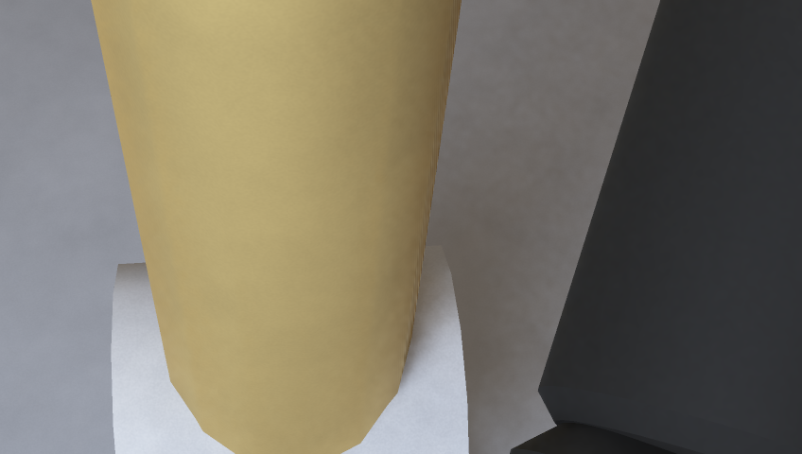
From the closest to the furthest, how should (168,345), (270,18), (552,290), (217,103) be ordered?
1. (270,18)
2. (217,103)
3. (168,345)
4. (552,290)

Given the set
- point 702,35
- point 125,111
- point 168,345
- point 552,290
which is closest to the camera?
point 702,35

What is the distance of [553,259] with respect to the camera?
0.700 meters

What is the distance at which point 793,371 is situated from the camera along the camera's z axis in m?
0.135

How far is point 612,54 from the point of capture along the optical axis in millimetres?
802

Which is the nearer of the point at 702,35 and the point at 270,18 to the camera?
the point at 702,35

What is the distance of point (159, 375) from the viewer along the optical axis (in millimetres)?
439

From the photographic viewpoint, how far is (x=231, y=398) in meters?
0.401

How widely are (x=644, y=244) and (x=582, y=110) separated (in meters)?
0.634

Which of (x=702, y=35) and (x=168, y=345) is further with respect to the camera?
(x=168, y=345)

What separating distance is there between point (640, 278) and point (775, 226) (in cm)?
1.5

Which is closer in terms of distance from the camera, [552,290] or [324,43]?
[324,43]

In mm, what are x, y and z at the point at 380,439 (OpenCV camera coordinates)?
(-7, 69, 445)

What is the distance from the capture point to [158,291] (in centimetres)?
37.9

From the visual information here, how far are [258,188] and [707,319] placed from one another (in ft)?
0.565

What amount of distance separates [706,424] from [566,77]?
0.665 meters

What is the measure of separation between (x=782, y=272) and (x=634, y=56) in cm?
68.0

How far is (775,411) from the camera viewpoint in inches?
5.27

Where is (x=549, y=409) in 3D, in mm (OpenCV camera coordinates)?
(17, 21, 157)

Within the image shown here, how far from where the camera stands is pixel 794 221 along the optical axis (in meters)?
0.138

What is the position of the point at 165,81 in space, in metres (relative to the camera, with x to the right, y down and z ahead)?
(-0.047, -0.029, 0.274)

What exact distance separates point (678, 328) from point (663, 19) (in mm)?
41

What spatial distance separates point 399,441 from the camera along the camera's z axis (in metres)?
0.446
